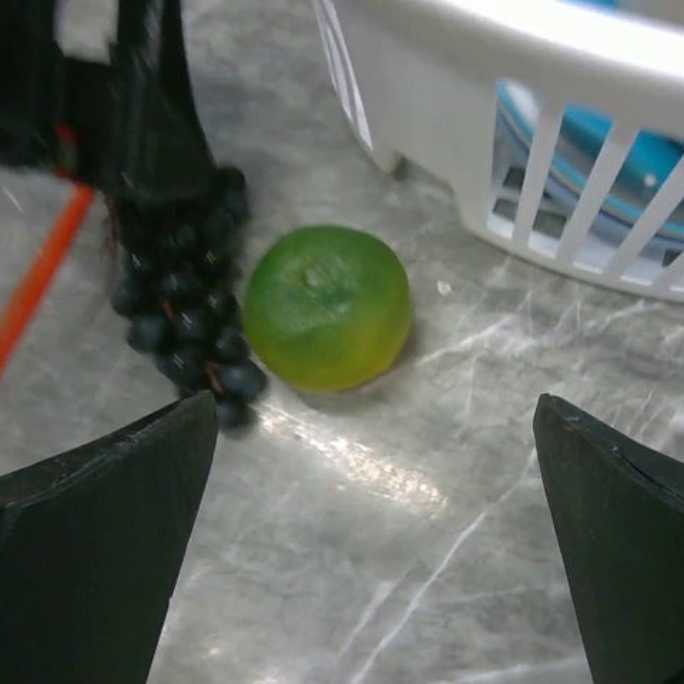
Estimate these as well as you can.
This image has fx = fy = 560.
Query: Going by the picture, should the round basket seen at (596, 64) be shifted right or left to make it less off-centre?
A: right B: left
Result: B: left
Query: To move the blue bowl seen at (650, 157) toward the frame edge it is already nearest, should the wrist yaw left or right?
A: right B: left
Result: B: left
